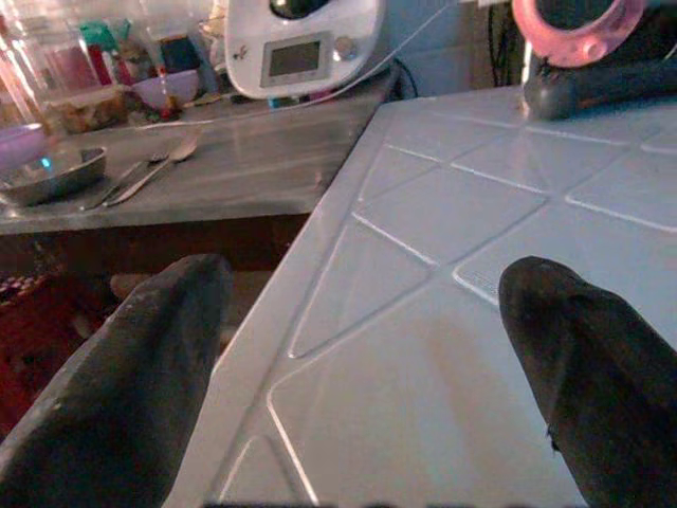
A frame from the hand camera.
Which one is closer up, the point at (x=567, y=94) or the point at (x=93, y=30)? Format: JSON
Answer:
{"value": "point at (x=567, y=94)"}
how far behind the point at (x=541, y=213), depth-wise, is the point at (x=285, y=48), in metres? No need to be exact. Format: JSON
Answer:
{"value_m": 0.42}
Quick check: how far is the point at (x=416, y=289) from the point at (x=541, y=213), in metres? No need to be exact. Format: JSON
Answer:
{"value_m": 0.10}
